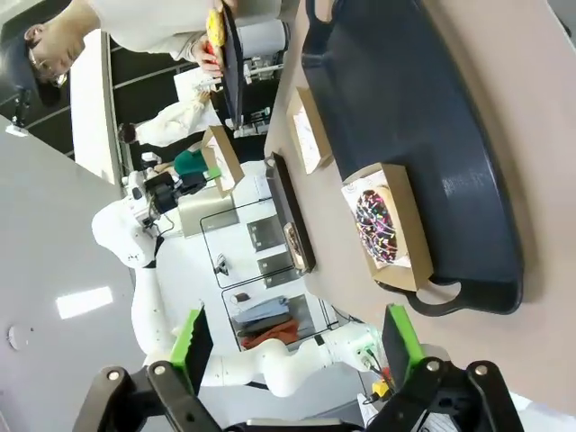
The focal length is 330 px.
Tell me which of the spot at pixel (38, 194) and the spot at pixel (238, 270) is more distant from the lens.
the spot at pixel (238, 270)

does the camera sit more than 10 m from the spot at pixel (134, 157)
Return a boolean.
false

How far off is the spot at pixel (310, 383) from whoever took this picture? Round it.
approximately 4.1 m

Estimate how far from the lens the spot at pixel (504, 266) is. Round it.
approximately 0.2 m

Which is nearer in depth, the spot at pixel (308, 365) or the spot at pixel (69, 163)?
the spot at pixel (308, 365)

how far the spot at pixel (69, 163) from the spot at pixel (134, 157)
Round it.
approximately 1.8 m

how far away is the spot at pixel (308, 365) from the spot at pixel (504, 266)
Round it.
approximately 0.9 m

